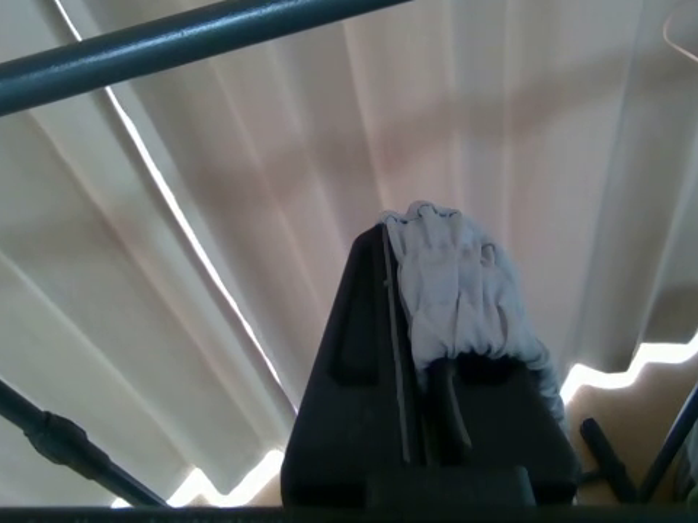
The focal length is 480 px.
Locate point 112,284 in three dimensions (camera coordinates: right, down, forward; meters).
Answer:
(-0.345, 0.033, 0.695)

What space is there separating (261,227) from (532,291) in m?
0.516

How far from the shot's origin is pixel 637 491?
87.5cm

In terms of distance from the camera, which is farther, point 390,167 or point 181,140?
point 390,167

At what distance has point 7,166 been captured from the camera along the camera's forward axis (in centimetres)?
54.2

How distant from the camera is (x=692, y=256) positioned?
0.871 m

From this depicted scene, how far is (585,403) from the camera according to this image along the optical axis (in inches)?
43.22

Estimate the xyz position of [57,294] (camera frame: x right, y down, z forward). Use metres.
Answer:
(-0.396, 0.045, 0.646)

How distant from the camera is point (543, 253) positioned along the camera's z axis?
2.614 feet

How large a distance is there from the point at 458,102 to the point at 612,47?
0.674ft

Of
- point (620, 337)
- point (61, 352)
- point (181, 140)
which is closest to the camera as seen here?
point (181, 140)

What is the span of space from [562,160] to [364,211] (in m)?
0.299

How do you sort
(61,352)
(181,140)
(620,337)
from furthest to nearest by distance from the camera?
(620,337) → (61,352) → (181,140)

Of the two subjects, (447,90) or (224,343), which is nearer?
(447,90)

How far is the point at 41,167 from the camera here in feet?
1.853

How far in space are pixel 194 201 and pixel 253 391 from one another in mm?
437

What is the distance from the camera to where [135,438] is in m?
0.967

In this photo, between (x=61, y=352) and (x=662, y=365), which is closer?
(x=61, y=352)

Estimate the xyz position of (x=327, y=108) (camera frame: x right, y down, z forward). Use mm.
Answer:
(-25, -183, 560)

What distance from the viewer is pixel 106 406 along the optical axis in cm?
88.7

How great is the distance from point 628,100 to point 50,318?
2.927ft

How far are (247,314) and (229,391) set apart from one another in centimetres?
29.0

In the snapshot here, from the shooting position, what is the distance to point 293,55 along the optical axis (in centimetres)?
50.4
